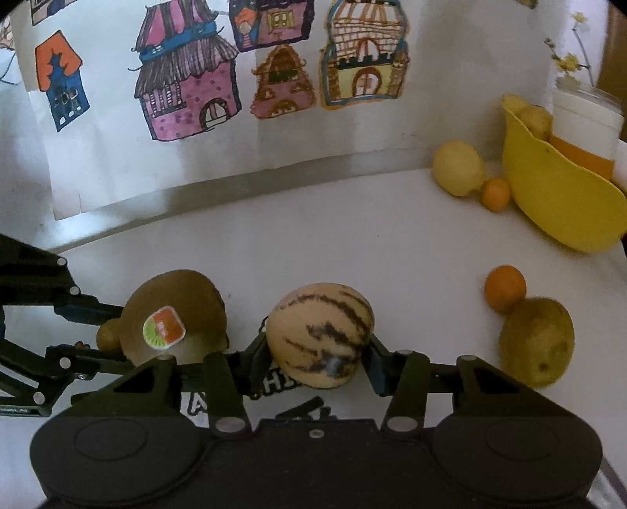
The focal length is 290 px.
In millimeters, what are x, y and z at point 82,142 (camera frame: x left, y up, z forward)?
(183, 99, 158)

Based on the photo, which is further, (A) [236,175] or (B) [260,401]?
(A) [236,175]

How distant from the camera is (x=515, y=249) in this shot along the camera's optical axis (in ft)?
0.73

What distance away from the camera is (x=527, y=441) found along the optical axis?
1.60 inches

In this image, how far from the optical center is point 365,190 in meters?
0.27

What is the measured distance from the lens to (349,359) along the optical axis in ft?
0.36

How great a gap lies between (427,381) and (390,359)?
2.7 cm

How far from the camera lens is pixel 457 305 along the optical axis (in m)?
0.19

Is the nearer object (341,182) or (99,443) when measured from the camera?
(99,443)

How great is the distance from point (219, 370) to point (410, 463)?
58 millimetres

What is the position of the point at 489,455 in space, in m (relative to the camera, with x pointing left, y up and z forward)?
(-0.034, -0.036, 0.041)

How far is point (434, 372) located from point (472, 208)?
0.23 meters

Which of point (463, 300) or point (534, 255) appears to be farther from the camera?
point (534, 255)

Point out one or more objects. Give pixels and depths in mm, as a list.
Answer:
- cream purple-striped melon (319, 333): 110 mm

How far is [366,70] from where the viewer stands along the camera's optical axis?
19.5 cm

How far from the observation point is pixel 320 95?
7.92 inches

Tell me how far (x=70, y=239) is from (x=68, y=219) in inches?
0.96

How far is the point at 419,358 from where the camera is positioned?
86 millimetres
